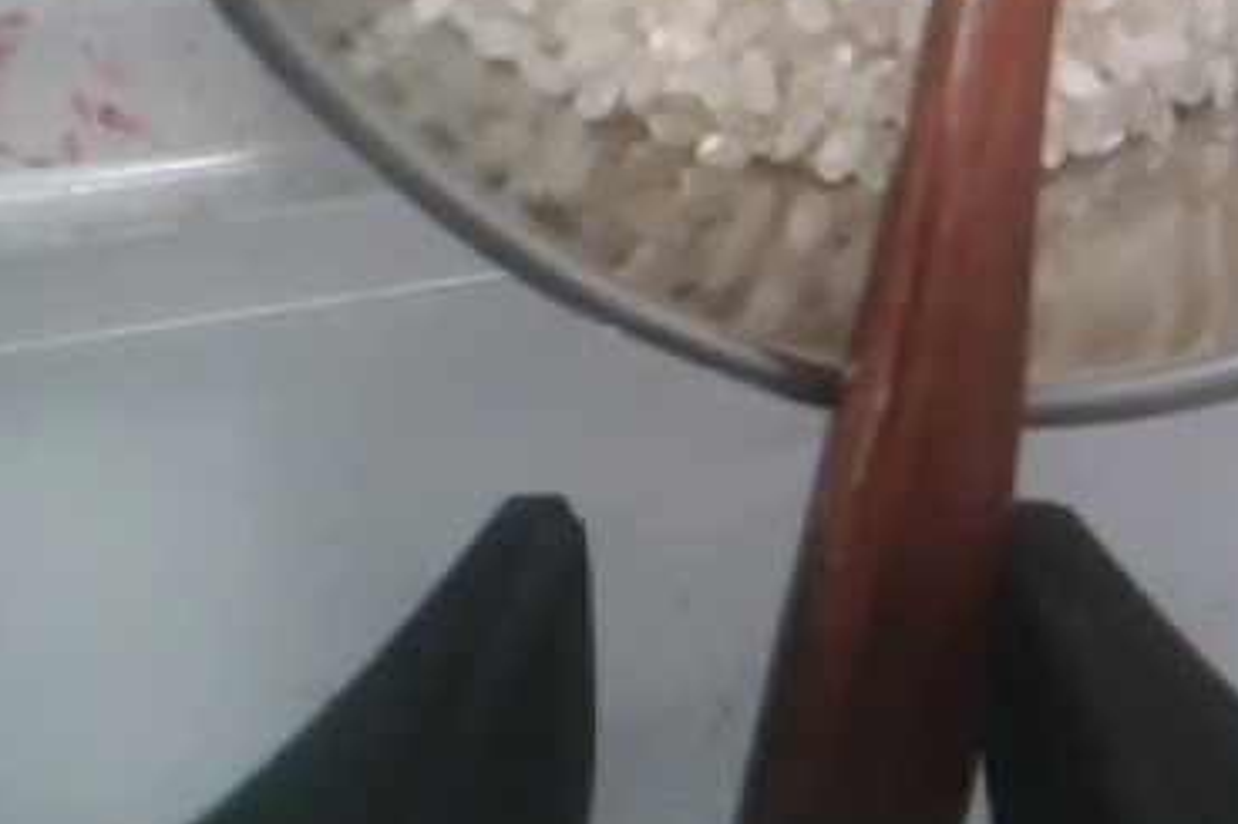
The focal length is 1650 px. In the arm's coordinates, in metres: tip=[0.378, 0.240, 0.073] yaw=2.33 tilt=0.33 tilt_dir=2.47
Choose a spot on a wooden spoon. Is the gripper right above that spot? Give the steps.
Wooden spoon: at (852, 808)
Spot straight below the gripper: (787, 693)
Error right in the image: about 0.000 m
Error up in the image: about -0.001 m
Image right, in the arm's axes = (cos(yaw), sin(yaw)) = (cos(2.33), sin(2.33)) = (-0.688, 0.725)
Image up, in the arm's axes = (-sin(yaw), cos(yaw)) = (-0.725, -0.688)
Move = error right * image right + error up * image up = 0.000 * (-0.688, 0.725) + (-0.001) * (-0.725, -0.688) = (0.001, 0.001) m
Target = tip + move = (0.378, 0.240) + (0.001, 0.001) = (0.379, 0.241) m
Length of the move = sqrt(0.001^2 + 0.001^2) = 0.001 m
Lined up (within 0.02 m)? 0.001 < 0.02, so yes
